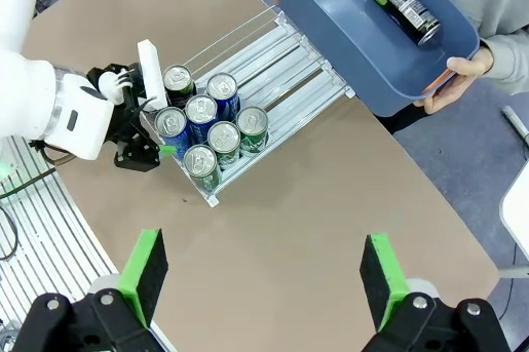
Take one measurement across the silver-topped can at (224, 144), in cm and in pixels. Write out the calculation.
Actual size ≈ 4.5 cm
Opposite edges: (213, 150), (239, 137)
Size in the image = √((239 − 213)² + (150 − 137)²) = 29 px
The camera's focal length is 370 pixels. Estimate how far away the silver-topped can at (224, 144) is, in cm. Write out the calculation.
Distance = focal length × actual size / size in the image = 370 × 4.5 / 29 = 57.4 cm
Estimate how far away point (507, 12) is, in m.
0.49
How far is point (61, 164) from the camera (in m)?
0.70
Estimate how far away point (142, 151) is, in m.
0.47
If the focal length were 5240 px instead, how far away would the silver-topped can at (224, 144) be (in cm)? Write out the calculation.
Distance = focal length × actual size / size in the image = 5240 × 4.5 / 29 = 813.1 cm
